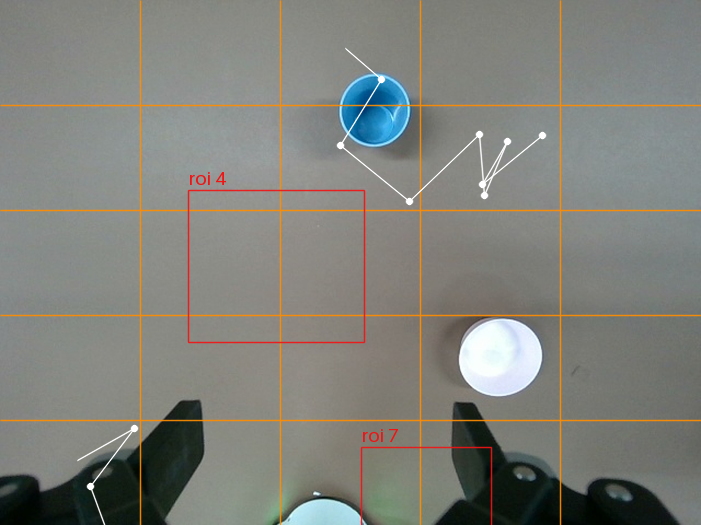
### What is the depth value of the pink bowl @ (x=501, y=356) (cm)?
63.6 centimeters

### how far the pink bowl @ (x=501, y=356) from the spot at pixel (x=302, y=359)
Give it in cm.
30.2 centimeters

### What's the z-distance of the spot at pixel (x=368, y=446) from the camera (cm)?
68.3 centimeters

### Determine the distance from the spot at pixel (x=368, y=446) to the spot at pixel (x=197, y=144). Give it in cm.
53.5 centimeters

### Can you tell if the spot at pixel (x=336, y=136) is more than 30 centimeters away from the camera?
yes

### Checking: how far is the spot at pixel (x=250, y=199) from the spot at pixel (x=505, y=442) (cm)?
54.8 centimeters

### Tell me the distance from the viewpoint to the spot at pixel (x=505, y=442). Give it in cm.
67.2 centimeters

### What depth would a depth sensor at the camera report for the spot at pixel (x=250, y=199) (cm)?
62.3 centimeters

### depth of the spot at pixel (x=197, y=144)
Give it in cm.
61.3 centimeters

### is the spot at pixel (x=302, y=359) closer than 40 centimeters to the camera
no

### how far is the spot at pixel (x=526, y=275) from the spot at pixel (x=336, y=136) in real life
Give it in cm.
34.3 centimeters

